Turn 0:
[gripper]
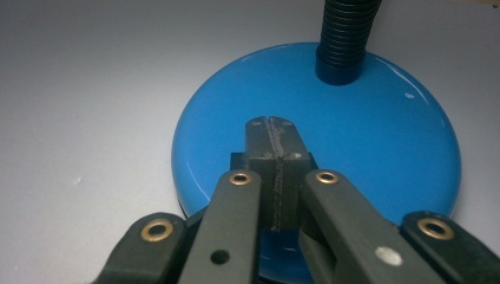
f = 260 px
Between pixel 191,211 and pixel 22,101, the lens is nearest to pixel 191,211.
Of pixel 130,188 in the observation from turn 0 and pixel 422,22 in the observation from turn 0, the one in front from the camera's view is pixel 130,188 in the observation from turn 0.
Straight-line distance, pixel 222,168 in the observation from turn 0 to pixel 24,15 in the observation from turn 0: 33.0 centimeters.
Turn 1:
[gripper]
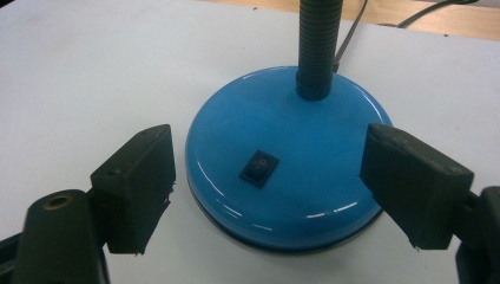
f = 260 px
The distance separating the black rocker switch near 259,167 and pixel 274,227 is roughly 3.4 centimeters.
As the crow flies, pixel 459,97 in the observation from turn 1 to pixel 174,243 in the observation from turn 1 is 23.2 centimeters.
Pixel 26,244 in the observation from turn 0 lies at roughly 13.4 centimeters from the camera.
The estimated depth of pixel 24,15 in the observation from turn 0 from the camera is 28.5 centimeters.
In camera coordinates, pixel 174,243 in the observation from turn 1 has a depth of 15.6 centimeters.
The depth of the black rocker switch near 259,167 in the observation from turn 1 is 15.0 centimeters.
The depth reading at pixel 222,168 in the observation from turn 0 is 11.6 centimeters.
